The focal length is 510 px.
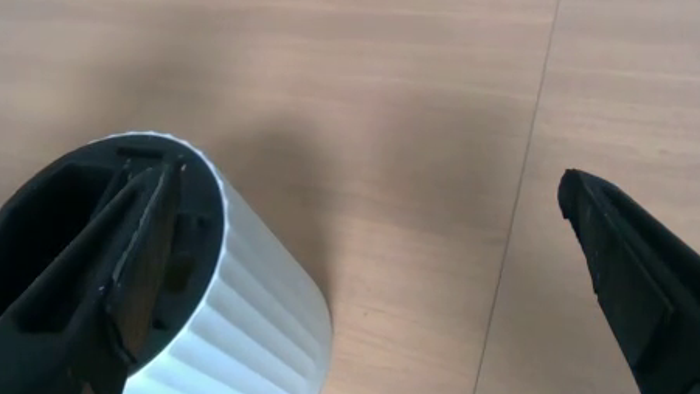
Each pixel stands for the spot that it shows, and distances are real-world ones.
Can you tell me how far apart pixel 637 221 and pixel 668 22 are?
0.519 meters

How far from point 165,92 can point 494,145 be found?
0.382 metres

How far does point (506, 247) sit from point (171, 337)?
28.6 cm

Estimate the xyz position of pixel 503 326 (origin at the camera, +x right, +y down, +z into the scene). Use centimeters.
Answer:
(11.2, 9.6, 38.2)

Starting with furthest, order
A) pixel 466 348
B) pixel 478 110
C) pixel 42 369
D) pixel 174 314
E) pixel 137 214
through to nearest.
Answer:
pixel 478 110 > pixel 466 348 > pixel 174 314 > pixel 137 214 > pixel 42 369

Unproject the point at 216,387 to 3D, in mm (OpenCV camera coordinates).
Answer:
(-68, 96, 256)

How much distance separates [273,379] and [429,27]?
422 mm

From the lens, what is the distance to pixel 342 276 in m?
0.428

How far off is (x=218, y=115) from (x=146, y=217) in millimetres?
485

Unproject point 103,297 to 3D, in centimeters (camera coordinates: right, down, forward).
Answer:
(-3.9, 1.6, 8.0)

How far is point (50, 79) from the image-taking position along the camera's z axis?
0.661 metres

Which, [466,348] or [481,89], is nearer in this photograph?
[466,348]

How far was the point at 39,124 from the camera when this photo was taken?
0.614 metres

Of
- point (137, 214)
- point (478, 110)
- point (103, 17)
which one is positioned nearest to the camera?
point (137, 214)

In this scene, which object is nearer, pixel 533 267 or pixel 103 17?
pixel 533 267

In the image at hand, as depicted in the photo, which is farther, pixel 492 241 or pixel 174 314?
pixel 492 241

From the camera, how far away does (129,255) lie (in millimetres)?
89

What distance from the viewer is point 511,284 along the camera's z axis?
39.9 cm

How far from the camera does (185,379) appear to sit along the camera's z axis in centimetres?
23.2

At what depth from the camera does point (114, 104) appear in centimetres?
60.6

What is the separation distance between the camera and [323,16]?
0.622 metres

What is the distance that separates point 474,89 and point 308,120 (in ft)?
0.559

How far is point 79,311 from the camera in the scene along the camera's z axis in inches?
3.01
